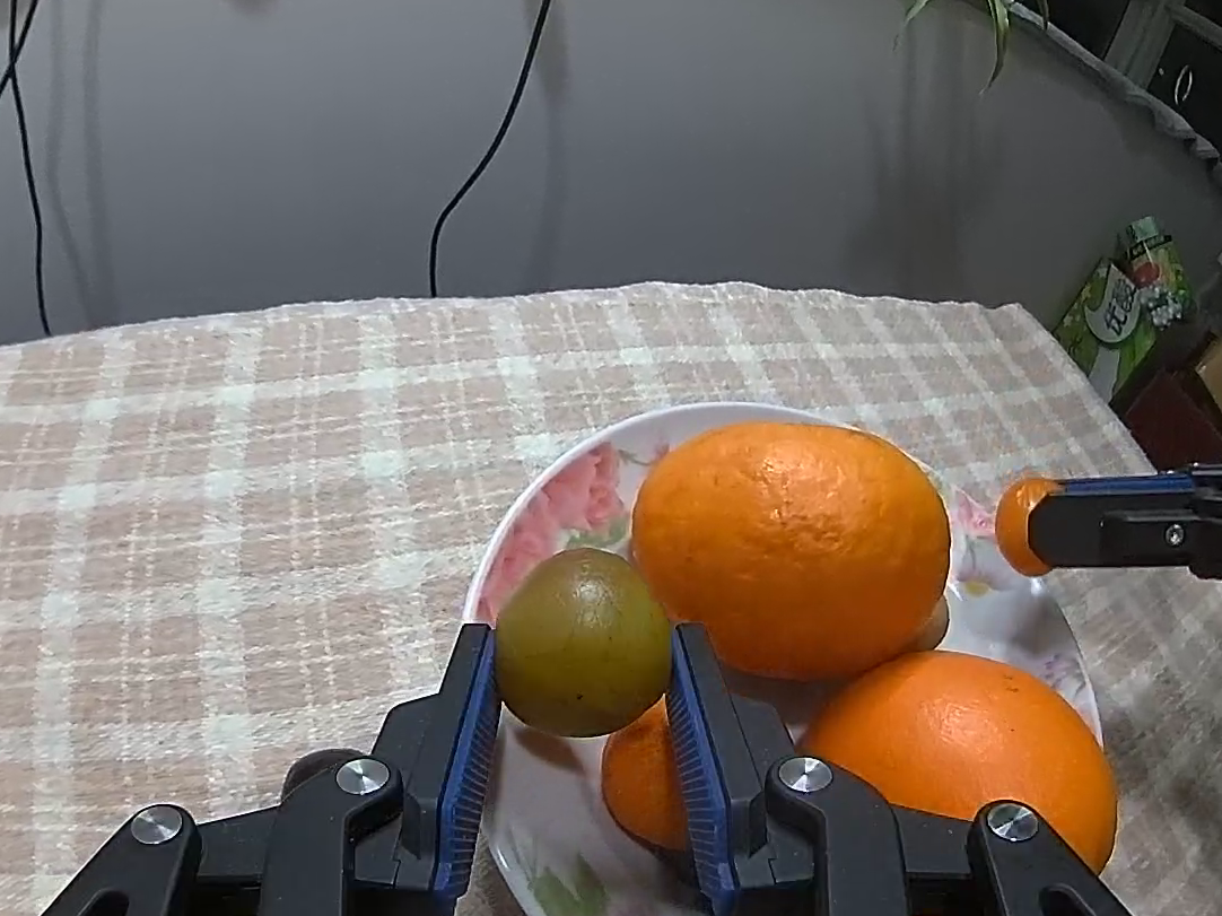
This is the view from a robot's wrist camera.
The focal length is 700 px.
(1) The green-brown fruit — how wide is it in reality?
A) 0.059 m B) 0.029 m
Solution: B)
(2) What depth does the camera see the small orange at column 788, row 538 at?
A) 0.273 m B) 0.127 m
Solution: B)
(3) I want to know how far the green-brown fruit is from the camera.
A) 0.054 m B) 0.107 m
Solution: B)
